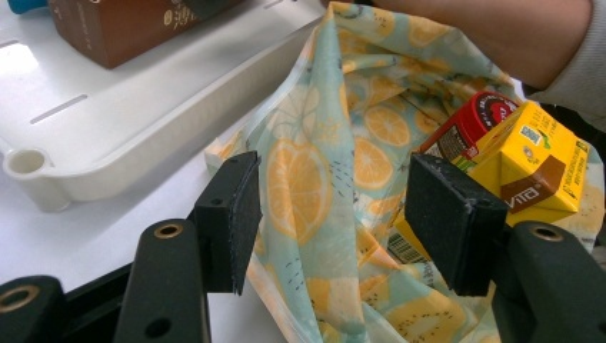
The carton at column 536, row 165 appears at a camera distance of 0.14 metres.
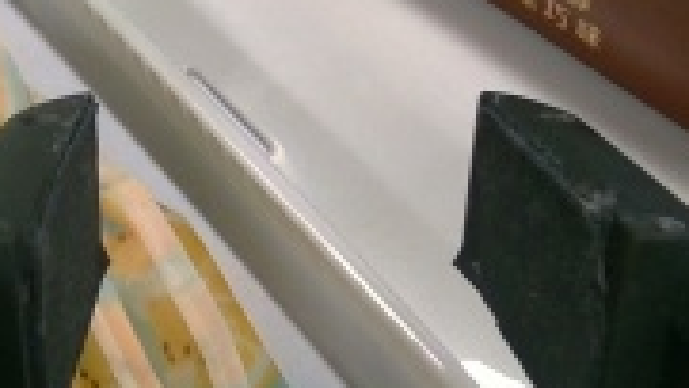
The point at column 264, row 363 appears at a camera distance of 0.17 metres.
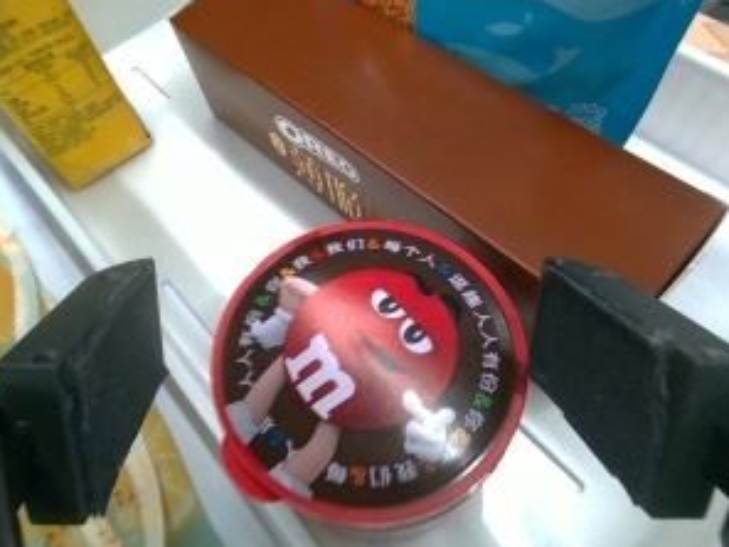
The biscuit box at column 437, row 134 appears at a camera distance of 0.16 metres.
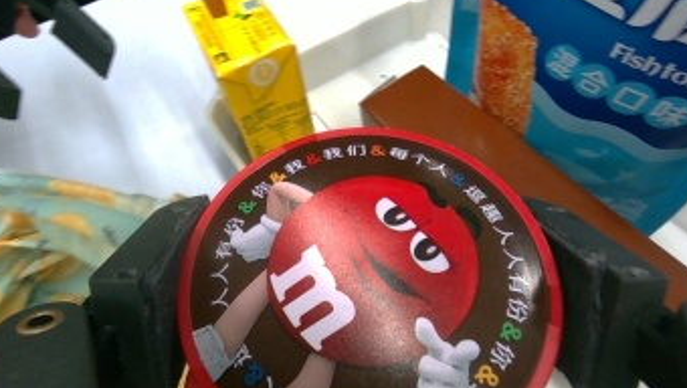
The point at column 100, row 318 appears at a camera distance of 0.07 metres.
